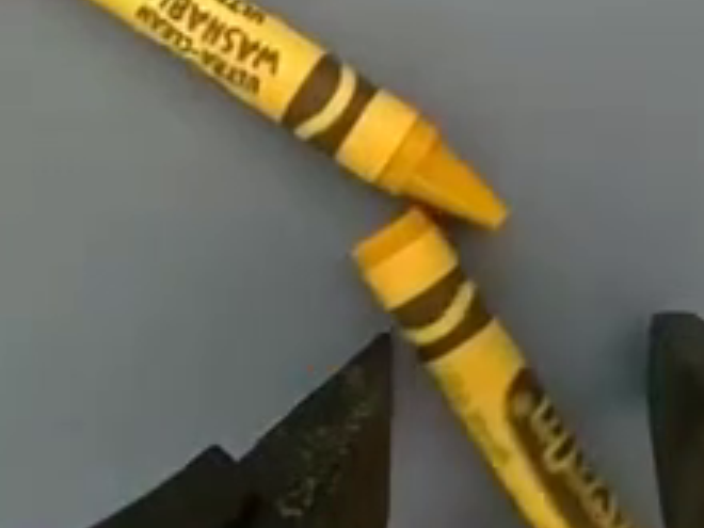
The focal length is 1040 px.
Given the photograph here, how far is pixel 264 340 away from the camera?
4.18 inches

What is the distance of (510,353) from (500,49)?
0.031 m

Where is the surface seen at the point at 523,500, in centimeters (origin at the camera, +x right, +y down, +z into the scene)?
(1.7, 2.3, 10.2)

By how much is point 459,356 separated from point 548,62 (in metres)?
0.031

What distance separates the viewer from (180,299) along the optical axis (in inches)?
4.16

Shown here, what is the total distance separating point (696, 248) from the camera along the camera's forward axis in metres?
0.106

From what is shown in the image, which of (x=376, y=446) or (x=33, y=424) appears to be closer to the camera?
(x=376, y=446)

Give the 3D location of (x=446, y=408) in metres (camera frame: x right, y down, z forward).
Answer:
(0.010, 0.015, 0.107)

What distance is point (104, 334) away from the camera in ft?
0.347

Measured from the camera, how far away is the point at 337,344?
0.106 metres

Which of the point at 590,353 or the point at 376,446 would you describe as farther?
the point at 590,353

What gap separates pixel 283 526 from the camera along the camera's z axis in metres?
0.063

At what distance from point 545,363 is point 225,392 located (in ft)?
0.107

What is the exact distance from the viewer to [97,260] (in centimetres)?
10.5

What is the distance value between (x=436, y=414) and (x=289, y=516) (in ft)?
0.147

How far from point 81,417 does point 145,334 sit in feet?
0.034

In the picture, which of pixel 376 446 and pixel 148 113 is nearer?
pixel 376 446

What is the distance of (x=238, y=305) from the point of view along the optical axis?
0.106 metres

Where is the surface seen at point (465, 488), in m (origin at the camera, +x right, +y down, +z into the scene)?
(0.012, 0.023, 0.108)

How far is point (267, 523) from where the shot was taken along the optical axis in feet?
0.208

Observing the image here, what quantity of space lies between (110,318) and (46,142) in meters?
0.019
